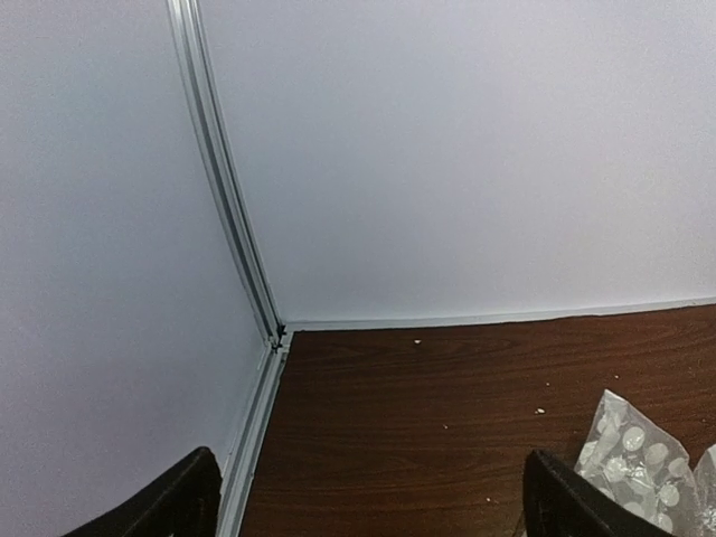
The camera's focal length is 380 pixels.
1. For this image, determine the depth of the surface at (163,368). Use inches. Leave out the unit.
14.0
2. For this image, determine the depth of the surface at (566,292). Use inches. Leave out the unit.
22.5
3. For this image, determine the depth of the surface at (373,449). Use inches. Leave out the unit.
16.7
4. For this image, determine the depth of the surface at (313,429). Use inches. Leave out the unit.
18.0
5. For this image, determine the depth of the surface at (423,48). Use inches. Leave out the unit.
15.5
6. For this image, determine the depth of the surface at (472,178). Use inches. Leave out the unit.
19.1
